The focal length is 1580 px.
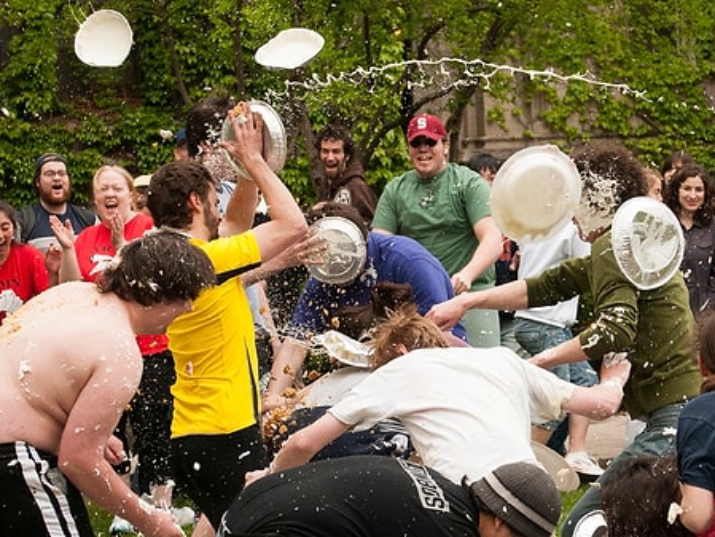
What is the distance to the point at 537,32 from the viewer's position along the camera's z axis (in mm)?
11354

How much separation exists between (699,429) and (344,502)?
40.6 inches

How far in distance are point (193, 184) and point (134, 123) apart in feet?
31.3

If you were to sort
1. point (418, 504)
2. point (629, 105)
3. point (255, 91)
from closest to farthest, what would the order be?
point (418, 504), point (255, 91), point (629, 105)

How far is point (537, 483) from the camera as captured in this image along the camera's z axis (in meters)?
4.04

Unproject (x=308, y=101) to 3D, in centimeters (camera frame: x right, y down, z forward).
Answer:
(-35, -120, 1137)

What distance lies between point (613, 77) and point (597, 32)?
10.7 ft

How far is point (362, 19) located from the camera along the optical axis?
10.9m

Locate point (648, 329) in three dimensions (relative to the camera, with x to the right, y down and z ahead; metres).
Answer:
(1.07, 0.22, 5.79)

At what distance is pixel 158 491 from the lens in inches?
289

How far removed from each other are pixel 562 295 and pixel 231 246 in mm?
1391

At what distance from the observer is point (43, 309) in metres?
4.66

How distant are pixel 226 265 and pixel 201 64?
910cm

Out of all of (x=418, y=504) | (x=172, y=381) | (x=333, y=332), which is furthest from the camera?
(x=172, y=381)

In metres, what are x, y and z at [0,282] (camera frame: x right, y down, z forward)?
(-1.93, 0.08, 8.63)

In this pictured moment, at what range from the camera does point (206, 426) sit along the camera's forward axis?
587 centimetres

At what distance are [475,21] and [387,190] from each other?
3.26 metres

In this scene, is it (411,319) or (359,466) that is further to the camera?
(411,319)

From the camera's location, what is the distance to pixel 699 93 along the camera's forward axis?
55.6 ft

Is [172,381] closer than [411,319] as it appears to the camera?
No

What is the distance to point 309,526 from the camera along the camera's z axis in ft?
13.0

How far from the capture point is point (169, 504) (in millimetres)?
7285

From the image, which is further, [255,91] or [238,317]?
[255,91]
